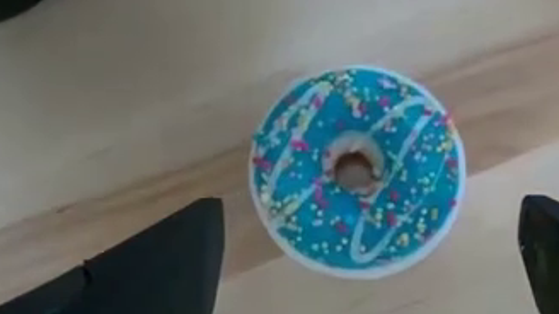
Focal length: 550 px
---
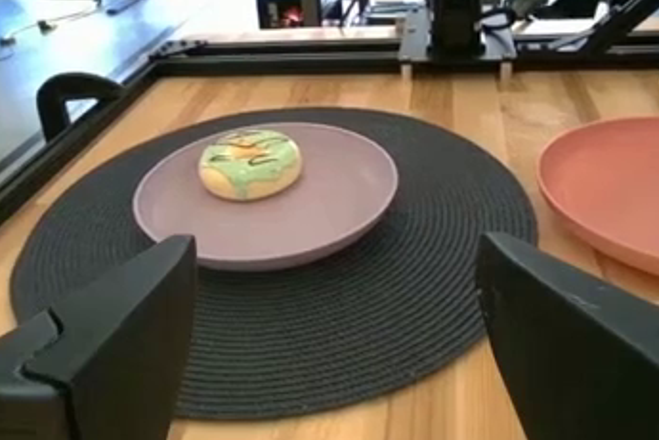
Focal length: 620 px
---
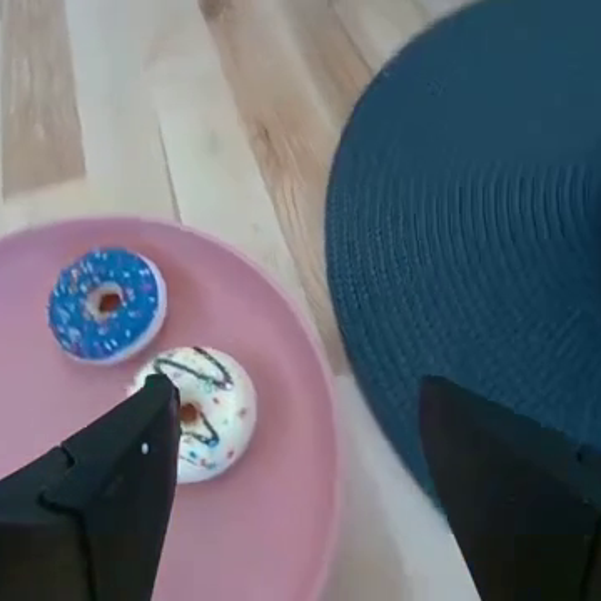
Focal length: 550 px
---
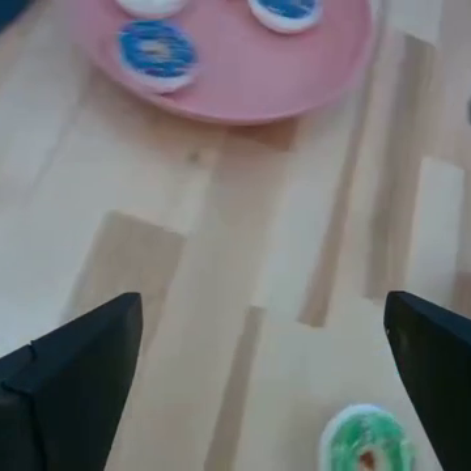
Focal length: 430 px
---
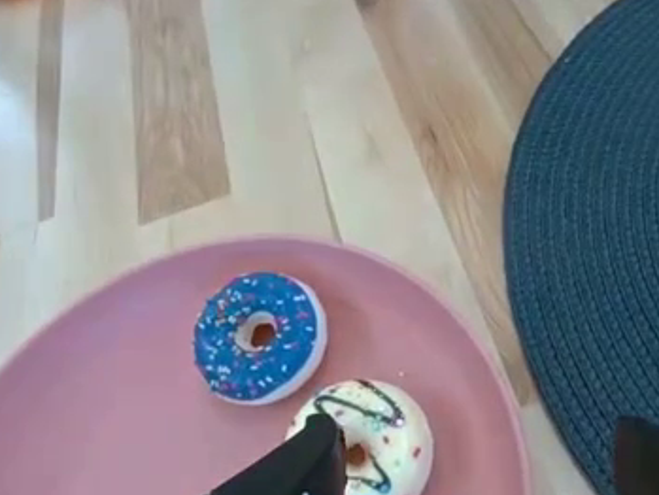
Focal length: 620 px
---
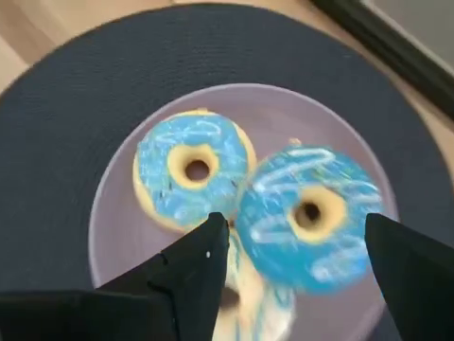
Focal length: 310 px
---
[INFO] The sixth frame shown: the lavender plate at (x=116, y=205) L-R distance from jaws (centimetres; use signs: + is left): +10.9
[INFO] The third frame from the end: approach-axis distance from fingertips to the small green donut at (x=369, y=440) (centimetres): 6.7
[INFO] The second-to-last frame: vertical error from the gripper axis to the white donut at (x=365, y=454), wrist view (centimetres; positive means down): +4.6
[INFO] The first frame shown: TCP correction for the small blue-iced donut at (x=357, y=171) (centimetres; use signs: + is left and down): +0.3, -0.1
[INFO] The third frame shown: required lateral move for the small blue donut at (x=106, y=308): left
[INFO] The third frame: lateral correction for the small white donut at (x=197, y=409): left
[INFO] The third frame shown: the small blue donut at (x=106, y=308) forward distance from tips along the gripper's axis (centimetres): 10.4
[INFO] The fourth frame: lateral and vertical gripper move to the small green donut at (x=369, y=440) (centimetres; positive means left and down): -6.0, +11.0
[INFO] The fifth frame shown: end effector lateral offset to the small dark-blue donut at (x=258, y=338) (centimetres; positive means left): +6.7
